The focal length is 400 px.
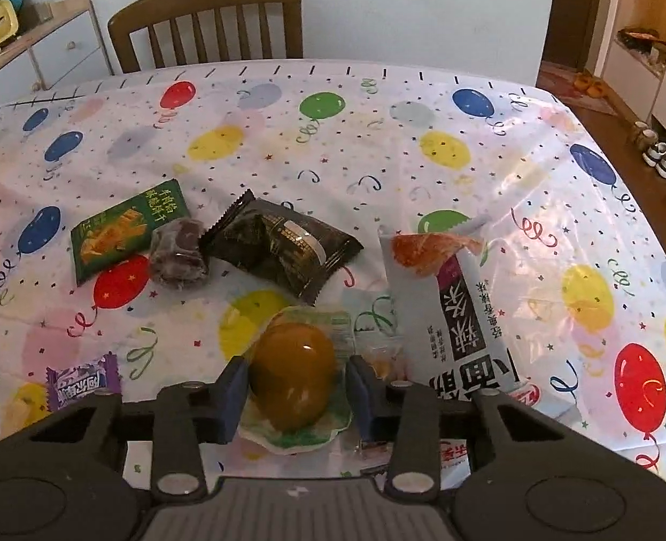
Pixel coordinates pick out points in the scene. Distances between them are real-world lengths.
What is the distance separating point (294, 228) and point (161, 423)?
5.57 inches

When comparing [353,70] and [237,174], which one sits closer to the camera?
[237,174]

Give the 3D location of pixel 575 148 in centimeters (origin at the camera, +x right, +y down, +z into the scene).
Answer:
(22.1, -10.8, 30.0)

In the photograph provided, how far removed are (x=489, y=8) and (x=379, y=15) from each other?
294mm

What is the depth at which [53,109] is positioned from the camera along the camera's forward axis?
379mm

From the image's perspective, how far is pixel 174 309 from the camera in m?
0.202

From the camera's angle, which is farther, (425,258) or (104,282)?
(104,282)

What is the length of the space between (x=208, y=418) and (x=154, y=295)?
0.475 ft

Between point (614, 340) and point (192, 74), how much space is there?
0.462 meters

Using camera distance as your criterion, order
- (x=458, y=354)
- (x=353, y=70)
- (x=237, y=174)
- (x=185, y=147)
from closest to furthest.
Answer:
1. (x=458, y=354)
2. (x=237, y=174)
3. (x=185, y=147)
4. (x=353, y=70)

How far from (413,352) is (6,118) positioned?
58.4 centimetres

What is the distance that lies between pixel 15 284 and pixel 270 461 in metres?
0.215

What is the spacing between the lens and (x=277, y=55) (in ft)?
2.871

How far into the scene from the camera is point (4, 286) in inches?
8.32

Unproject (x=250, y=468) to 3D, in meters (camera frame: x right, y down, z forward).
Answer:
(-0.033, 0.084, 0.151)

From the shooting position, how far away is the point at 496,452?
0.063 m

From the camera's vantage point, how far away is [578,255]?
0.224m

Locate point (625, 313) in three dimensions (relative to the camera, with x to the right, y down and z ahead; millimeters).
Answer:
(181, 26, 196)

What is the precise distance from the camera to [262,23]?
80.5cm

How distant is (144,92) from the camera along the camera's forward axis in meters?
0.373

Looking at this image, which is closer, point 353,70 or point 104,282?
point 104,282

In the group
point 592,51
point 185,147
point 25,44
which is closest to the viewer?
point 185,147

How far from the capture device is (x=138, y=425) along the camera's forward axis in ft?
0.254
